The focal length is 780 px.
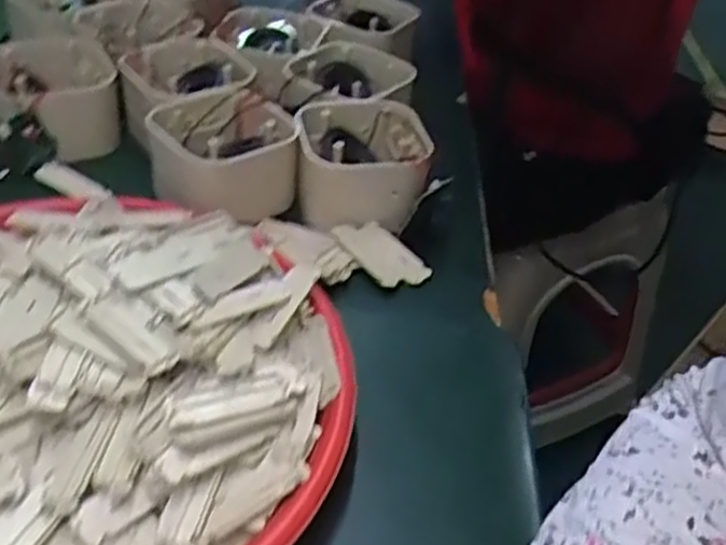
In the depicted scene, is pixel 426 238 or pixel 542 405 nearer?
pixel 426 238

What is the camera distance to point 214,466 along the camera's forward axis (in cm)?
36.4

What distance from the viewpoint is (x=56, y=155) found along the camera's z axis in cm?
57.2

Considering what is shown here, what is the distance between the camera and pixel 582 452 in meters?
1.279

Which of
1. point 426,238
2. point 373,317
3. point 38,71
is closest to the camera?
point 373,317

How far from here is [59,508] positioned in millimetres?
342

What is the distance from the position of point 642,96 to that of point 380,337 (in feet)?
2.063

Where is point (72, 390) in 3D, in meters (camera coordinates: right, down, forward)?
(-0.138, 0.056, 0.370)

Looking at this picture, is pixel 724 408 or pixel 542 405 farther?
pixel 542 405

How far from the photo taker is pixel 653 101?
0.949 metres

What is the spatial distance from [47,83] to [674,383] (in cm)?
51.3

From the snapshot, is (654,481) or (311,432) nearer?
(654,481)

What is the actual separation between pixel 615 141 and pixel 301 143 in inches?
24.89

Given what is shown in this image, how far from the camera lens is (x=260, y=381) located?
389mm

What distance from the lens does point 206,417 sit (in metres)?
0.374

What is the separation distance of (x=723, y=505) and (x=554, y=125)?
761mm

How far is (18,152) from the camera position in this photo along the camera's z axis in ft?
1.795

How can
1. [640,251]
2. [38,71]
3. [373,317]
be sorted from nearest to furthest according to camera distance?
[373,317] < [38,71] < [640,251]

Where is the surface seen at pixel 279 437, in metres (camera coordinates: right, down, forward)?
(-0.041, 0.081, 0.379)

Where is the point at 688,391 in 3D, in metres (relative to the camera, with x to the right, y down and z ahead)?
(0.150, 0.055, 0.358)

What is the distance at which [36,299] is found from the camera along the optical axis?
0.403 m

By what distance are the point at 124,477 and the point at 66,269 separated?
0.120m

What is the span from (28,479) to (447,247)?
30.2 centimetres
